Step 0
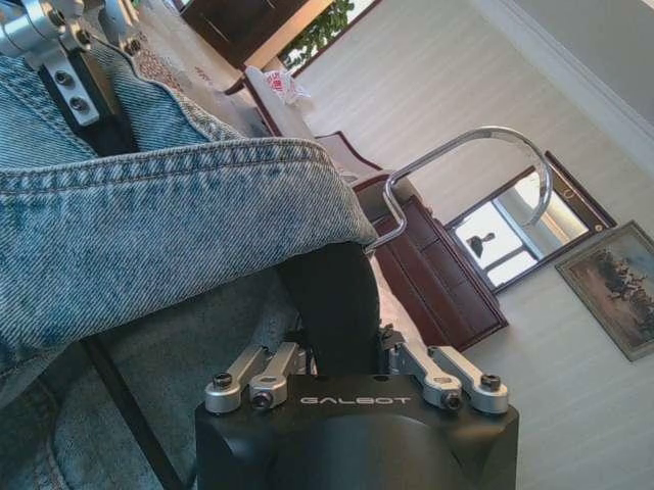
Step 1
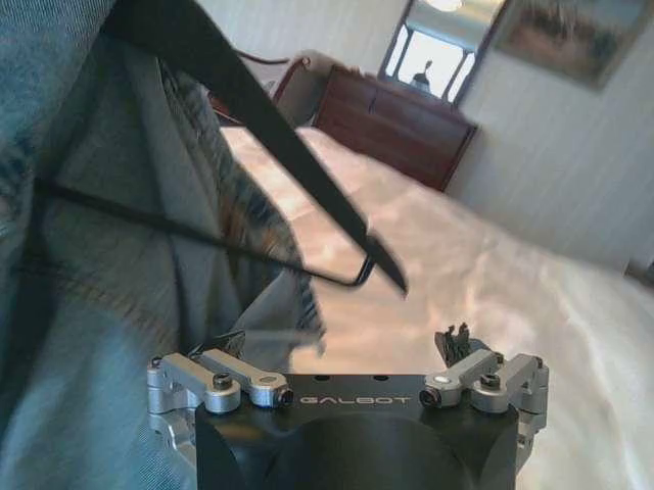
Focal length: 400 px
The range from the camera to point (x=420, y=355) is 0.55 metres.
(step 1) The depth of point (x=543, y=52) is 2.81 metres.
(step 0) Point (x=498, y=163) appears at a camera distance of 3.27 metres.
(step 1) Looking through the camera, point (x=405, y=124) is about 2.86 metres away.
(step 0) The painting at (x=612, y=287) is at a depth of 2.80 metres.
